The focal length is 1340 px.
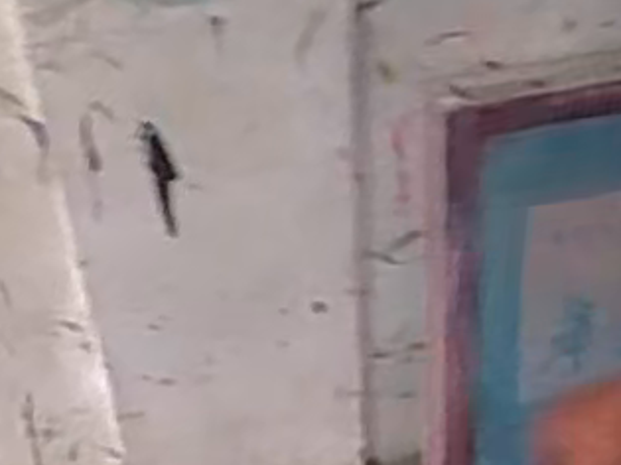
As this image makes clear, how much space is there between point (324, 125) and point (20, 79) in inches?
11.32

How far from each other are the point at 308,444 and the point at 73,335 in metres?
0.327

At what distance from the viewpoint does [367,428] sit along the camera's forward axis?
1622 millimetres

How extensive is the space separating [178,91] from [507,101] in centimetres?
31.4

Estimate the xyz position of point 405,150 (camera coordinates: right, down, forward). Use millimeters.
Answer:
(94, -82, 1333)

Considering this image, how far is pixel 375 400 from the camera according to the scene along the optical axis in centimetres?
160.5

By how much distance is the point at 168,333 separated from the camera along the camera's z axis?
1.438 meters

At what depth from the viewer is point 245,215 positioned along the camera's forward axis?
1.341 m

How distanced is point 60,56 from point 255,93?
18.6 cm

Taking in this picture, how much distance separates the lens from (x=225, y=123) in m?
1.246

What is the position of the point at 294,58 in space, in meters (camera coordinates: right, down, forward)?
(-0.014, -0.159, 1.211)

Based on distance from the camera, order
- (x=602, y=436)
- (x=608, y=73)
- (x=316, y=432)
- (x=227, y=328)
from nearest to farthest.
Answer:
(x=602, y=436)
(x=608, y=73)
(x=227, y=328)
(x=316, y=432)

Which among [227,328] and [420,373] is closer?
[227,328]

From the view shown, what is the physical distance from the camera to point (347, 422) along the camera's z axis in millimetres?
1599

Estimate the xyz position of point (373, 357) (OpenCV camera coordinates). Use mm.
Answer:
(75, 148, 1583)

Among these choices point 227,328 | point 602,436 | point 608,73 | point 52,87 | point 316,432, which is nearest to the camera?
point 602,436

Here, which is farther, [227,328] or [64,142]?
[227,328]

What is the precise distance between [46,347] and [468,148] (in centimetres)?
52.6

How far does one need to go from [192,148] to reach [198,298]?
212mm

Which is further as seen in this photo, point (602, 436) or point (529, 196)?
point (529, 196)

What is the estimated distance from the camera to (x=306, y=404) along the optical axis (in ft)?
5.128

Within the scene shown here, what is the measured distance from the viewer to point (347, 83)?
1.252m

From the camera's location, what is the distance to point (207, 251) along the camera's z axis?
4.482 ft
